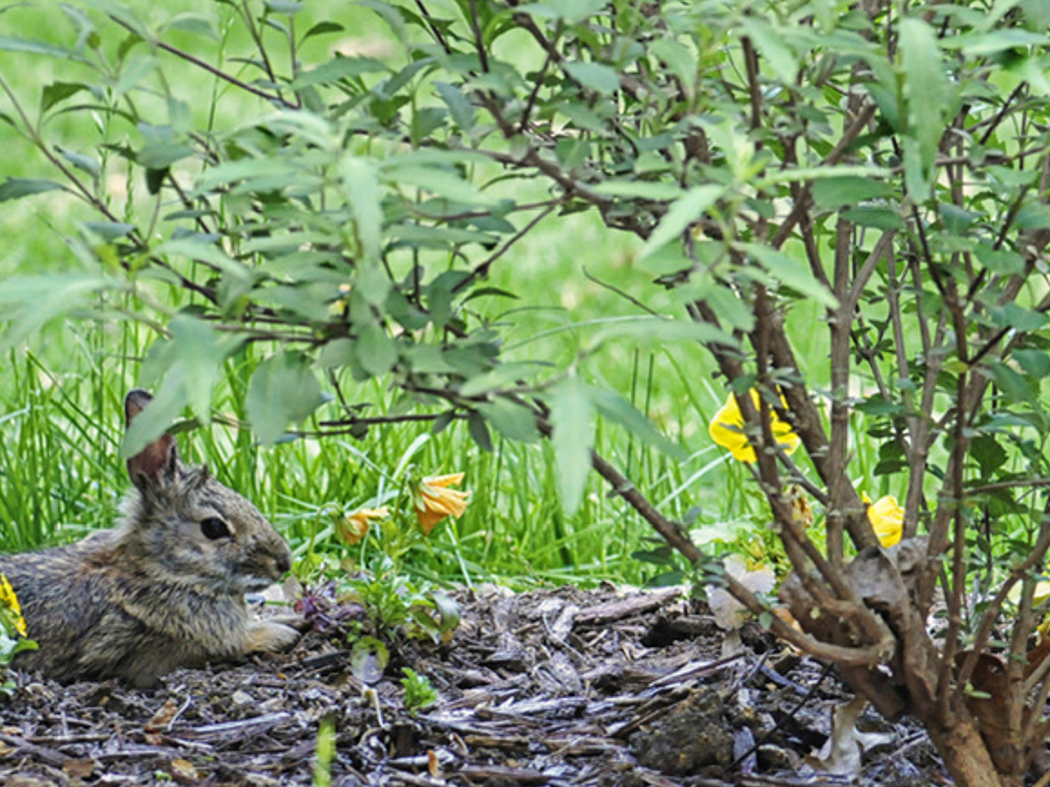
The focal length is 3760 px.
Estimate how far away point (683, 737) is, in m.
6.51
